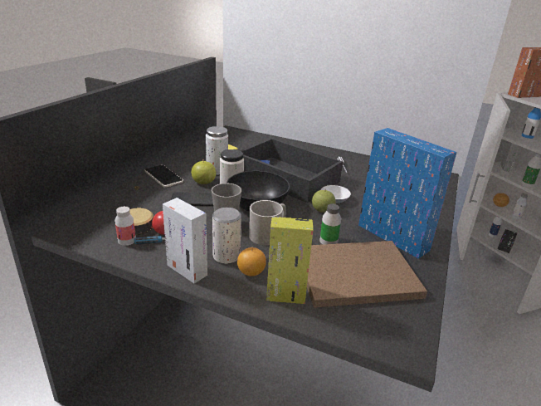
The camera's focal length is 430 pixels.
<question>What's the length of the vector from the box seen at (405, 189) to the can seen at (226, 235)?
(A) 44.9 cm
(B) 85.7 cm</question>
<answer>A</answer>
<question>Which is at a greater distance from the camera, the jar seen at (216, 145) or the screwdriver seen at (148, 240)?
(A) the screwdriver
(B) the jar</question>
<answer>B</answer>
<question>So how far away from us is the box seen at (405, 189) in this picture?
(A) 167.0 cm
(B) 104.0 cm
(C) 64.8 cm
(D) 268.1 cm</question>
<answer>B</answer>
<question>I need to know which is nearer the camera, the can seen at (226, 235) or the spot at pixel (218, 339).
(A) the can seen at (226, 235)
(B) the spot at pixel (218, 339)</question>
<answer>A</answer>
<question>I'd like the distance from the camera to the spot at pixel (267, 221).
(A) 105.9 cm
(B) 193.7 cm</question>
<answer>A</answer>
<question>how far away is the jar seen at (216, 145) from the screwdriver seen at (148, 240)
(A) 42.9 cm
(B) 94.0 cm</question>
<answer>A</answer>
